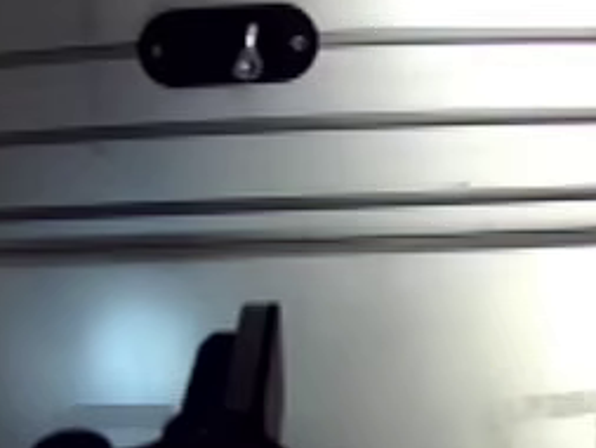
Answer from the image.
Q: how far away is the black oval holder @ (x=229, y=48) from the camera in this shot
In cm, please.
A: 50.7 cm
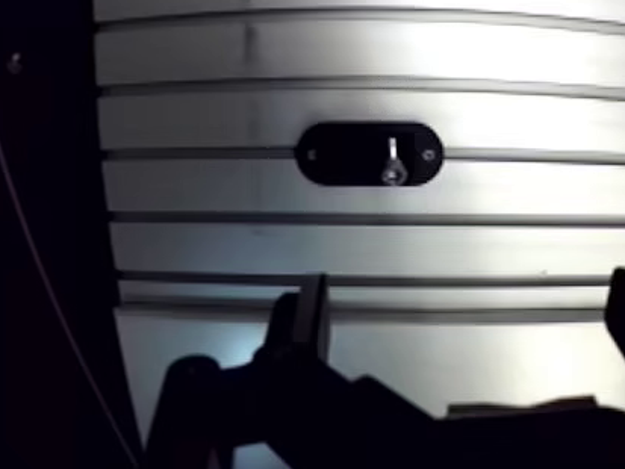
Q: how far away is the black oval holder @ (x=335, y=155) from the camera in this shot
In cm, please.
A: 40.3 cm
